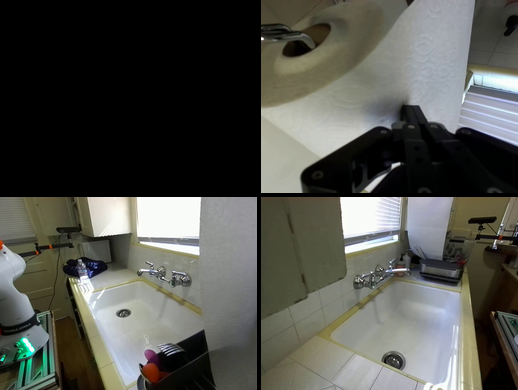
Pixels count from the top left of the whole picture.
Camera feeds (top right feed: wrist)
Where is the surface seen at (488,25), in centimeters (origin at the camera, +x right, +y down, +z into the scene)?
(28.5, -20.7, 59.7)

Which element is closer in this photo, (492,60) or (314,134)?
(314,134)

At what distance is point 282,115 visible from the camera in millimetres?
131

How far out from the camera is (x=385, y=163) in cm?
12.3

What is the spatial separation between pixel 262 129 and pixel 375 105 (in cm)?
15.2

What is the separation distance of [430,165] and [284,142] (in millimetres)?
216

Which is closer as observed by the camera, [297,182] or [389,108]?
[297,182]

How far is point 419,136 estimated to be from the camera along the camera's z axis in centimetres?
11.8

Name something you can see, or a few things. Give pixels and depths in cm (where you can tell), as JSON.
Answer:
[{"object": "embossed paper", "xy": [437, 53]}, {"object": "bent metal rod", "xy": [274, 33], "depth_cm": 12.1}]

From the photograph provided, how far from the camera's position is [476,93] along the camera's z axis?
0.476m

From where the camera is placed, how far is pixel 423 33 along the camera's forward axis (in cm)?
15.0

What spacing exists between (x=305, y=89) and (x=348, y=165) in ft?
0.207

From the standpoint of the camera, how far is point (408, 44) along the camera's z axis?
146 millimetres

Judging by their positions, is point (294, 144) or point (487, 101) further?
point (487, 101)

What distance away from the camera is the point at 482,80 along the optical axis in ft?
1.768

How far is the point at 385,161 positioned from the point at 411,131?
0.082ft

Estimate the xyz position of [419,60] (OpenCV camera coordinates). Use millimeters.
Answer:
(23, -29, 158)

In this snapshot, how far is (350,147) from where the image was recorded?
0.103 metres
